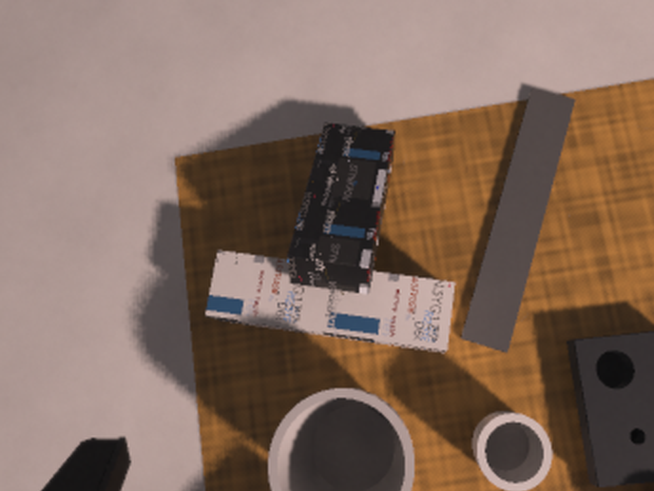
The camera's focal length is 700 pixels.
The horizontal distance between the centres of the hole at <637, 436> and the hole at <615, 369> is 3.6 centimeters.
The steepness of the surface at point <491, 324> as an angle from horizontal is 0 deg.
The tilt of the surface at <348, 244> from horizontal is 26 deg.
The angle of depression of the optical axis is 78 deg.
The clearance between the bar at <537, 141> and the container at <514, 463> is 3.2 centimeters.
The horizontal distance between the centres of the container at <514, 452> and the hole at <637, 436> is 6.9 centimeters.
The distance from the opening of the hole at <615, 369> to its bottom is 1.6 centimeters.
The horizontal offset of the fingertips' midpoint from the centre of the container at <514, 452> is 5.5 centimeters.
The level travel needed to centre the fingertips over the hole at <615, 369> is 10.9 centimeters.
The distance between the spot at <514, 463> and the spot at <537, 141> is 18.7 centimeters.
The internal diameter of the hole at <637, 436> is 0.8 centimeters.
